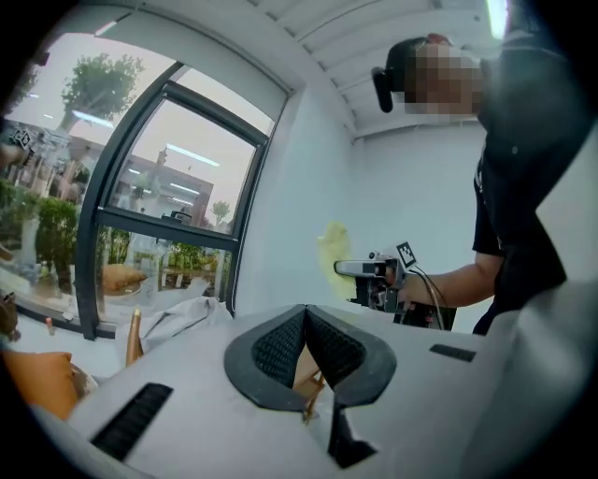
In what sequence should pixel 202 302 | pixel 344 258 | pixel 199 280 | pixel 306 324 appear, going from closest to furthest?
pixel 306 324 < pixel 344 258 < pixel 202 302 < pixel 199 280

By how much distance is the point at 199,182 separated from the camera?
2.350 ft

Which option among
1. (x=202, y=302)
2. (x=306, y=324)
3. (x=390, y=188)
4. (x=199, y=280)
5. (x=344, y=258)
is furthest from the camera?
(x=390, y=188)

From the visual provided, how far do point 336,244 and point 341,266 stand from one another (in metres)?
0.042

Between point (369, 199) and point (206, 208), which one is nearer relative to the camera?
point (206, 208)

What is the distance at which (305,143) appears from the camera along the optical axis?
3.072 ft

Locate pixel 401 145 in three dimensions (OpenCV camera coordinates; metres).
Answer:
(1.155, -1.071, 1.259)

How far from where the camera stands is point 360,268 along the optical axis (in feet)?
0.819

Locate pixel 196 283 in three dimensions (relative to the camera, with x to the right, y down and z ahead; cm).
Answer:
(-79.4, 34.9, 90.2)

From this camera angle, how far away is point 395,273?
0.241 m

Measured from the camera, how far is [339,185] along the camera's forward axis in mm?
1344

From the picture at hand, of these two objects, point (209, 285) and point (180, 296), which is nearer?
point (180, 296)

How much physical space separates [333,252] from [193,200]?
34.01 inches

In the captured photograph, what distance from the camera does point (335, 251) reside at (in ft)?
0.867

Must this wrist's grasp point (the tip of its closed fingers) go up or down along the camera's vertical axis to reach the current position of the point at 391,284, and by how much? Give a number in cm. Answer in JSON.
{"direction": "down", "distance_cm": 3.8}

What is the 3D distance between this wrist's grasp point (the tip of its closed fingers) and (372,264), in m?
0.190

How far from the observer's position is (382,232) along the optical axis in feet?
4.200

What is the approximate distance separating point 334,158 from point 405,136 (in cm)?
101.8

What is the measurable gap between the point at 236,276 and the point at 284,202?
0.572 meters

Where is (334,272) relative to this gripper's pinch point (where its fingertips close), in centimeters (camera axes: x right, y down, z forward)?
(5.5, 1.2, 14.7)

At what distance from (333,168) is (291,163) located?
55.3 centimetres

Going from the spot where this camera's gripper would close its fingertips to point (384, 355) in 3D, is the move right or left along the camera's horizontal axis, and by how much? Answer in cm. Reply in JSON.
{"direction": "right", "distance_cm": 2.7}

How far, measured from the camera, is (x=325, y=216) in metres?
1.178

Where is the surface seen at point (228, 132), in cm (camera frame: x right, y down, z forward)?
(-51.0, -73.9, 78.8)

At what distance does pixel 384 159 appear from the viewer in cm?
137.4

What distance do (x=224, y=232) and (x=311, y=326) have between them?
0.930 meters

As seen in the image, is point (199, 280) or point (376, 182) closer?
point (199, 280)
